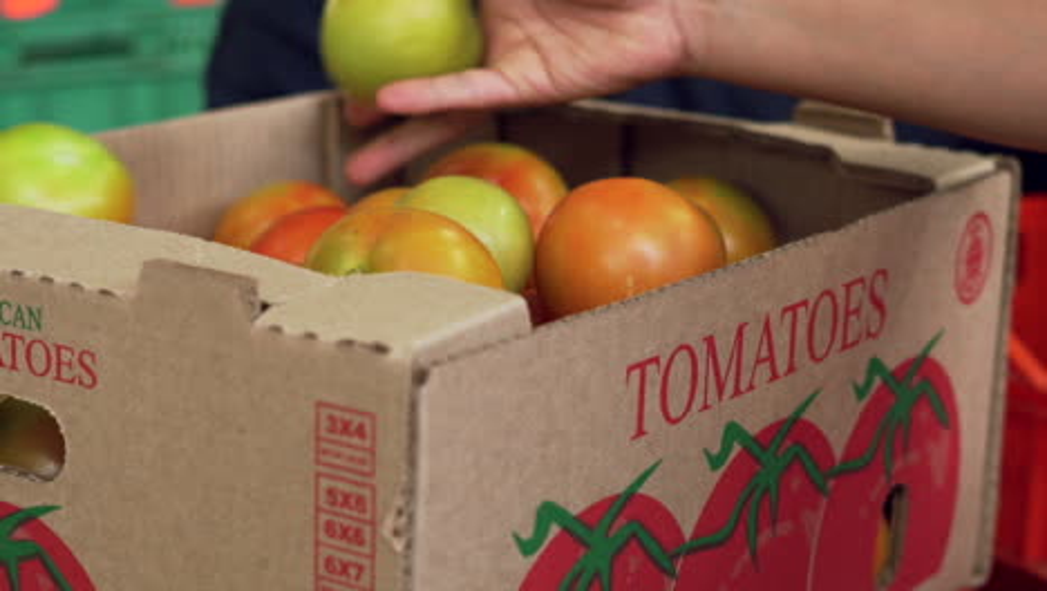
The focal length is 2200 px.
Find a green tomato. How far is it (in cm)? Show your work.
Position in the image: (484, 220)
Edge pixels: (430, 180), (533, 260)
Span in the image = √((533 − 430)² + (260 − 180)²) = 130 px
Physical span ≈ 5.6 cm
Distance = focal length × physical span ÷ span in the image = 2200 × 5.6 ÷ 130 = 94.8 cm
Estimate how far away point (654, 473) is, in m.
0.812
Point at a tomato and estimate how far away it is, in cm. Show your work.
Position in the image: (403, 247)
Edge pixels: (318, 240), (493, 258)
Span in the image = √((493 − 318)² + (258 − 240)²) = 176 px
Physical span ≈ 6.9 cm
Distance = focal length × physical span ÷ span in the image = 2200 × 6.9 ÷ 176 = 86.2 cm
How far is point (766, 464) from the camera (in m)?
0.871
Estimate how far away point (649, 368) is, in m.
0.795
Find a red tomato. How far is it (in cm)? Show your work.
Position in the image: (620, 245)
Edge pixels: (535, 267), (712, 222)
Span in the image = √((712 − 535)² + (267 − 222)²) = 183 px
Physical span ≈ 7.5 cm
Distance = focal length × physical span ÷ span in the image = 2200 × 7.5 ÷ 183 = 90.2 cm
